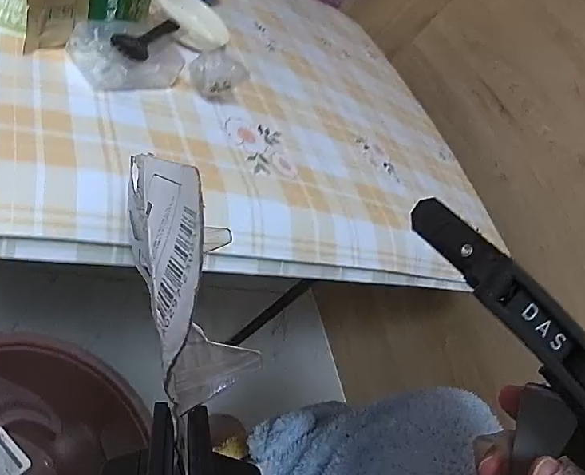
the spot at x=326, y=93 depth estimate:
55.7 centimetres
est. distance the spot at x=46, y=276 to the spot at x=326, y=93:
52.9 centimetres
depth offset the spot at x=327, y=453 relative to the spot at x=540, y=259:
-35.1 centimetres
